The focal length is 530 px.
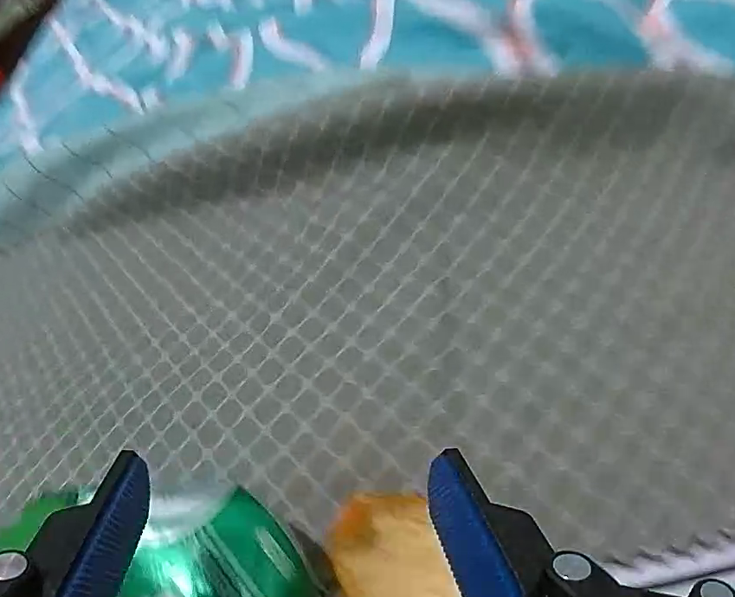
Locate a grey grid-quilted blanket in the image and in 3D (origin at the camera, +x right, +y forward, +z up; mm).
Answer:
(418, 298), at (20, 208, 0)

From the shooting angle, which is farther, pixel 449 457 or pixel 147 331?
pixel 147 331

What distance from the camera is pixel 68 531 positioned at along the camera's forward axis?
0.076m

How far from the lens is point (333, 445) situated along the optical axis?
0.184 metres

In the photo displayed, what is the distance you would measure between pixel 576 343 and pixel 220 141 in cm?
20.9

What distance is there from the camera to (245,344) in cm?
22.1

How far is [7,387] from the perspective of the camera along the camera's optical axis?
256 mm

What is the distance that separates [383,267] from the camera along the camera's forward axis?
22.1cm

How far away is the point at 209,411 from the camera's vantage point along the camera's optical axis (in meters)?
0.207

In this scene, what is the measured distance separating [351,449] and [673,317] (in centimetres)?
12.7

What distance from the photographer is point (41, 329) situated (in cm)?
27.3

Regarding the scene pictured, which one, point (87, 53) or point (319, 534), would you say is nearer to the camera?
point (319, 534)

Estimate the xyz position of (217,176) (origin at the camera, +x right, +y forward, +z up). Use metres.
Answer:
(-0.080, 0.278, 0.068)

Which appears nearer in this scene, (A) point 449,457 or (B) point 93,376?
(A) point 449,457

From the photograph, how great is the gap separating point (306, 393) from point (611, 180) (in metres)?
0.156

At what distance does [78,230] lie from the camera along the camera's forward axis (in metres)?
0.315

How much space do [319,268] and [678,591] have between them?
0.188 m

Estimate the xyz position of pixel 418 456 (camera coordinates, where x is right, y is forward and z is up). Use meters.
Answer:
(0.018, 0.174, -0.052)
